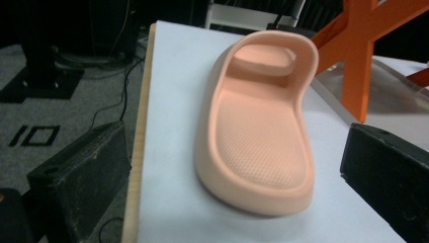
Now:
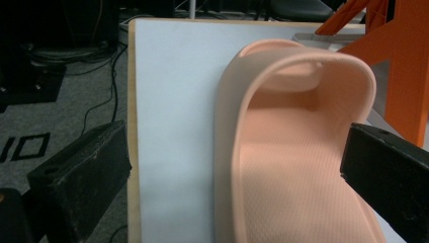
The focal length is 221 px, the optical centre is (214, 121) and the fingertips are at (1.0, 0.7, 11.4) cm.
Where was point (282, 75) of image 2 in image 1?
[261, 62]
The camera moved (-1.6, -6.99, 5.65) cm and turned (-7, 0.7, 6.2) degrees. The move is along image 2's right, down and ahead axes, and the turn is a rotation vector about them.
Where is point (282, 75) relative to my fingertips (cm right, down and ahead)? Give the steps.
Match in image 1: (261, 62)
Lens distortion: small
Corrected for the turn = (261, 62) rotated by (7, -0.7, -6.2) degrees = (252, 27)
Disparity in y = 27 - 75 = -48 px
Pixels from centre = 27 - 121 = -94 px
Depth = (focal length * move down - pixels from centre * move ahead) / disparity = (221 * (-6.99) - (-94) * 5.65) / (-48) = (-1544.79 - (-531.1)) / (-48) = -1013.69 / (-48) = 21.1 cm
Right of the camera = (x - centre x) * depth / focal length = (282 - 214) * 21.1 / 221 = 6.5 cm
Down from the camera = (y - centre y) * depth / focal length = (75 - 121) * 21.1 / 221 = -4.4 cm
From the fingertips = (right, down, depth) - fingertips = (6.5, -4.4, 21.1) - (1.0, 0.7, 11.4) = (5.5, -5.1, 9.7) cm
If I closed now, would that point be between the fingertips? no
